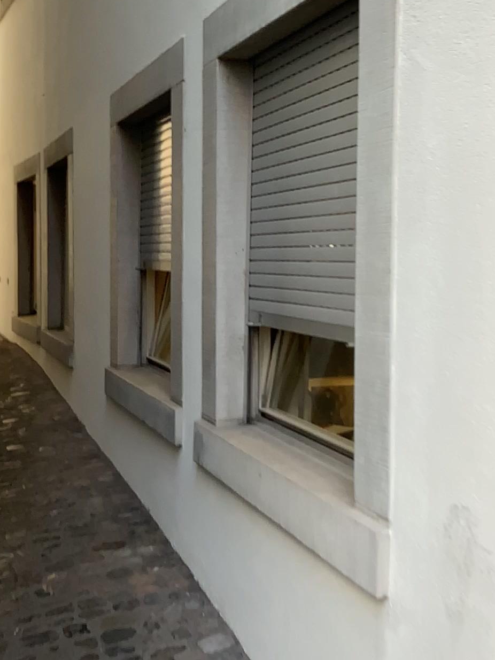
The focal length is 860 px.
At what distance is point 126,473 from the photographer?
3.78 meters

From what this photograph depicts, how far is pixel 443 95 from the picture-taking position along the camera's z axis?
153 cm

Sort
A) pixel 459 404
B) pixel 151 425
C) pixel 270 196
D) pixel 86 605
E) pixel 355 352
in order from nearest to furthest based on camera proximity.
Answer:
pixel 459 404 → pixel 355 352 → pixel 270 196 → pixel 86 605 → pixel 151 425

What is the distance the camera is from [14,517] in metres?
3.46

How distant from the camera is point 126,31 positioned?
3.75 meters

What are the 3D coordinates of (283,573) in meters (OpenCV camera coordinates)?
(0.09, 0.63, 2.24)

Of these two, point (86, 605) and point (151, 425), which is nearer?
point (86, 605)

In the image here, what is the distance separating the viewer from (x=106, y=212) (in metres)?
4.12

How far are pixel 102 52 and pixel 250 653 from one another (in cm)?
297

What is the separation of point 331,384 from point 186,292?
0.78 meters

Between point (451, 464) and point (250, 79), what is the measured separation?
1.53 metres

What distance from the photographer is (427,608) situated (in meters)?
1.62

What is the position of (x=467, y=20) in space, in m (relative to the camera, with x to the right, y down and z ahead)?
(0.37, -0.53, 1.45)

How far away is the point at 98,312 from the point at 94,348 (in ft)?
0.69

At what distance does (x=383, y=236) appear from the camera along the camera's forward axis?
5.67 feet

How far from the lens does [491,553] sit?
4.70 ft

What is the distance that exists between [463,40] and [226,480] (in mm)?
1581

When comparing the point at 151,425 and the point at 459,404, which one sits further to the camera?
the point at 151,425

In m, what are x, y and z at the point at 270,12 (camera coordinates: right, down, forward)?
(0.06, -0.84, 2.24)

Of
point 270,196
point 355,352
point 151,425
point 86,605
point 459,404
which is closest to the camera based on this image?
point 459,404

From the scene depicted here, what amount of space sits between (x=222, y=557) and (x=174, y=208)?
4.07 ft

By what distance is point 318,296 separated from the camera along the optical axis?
2255mm
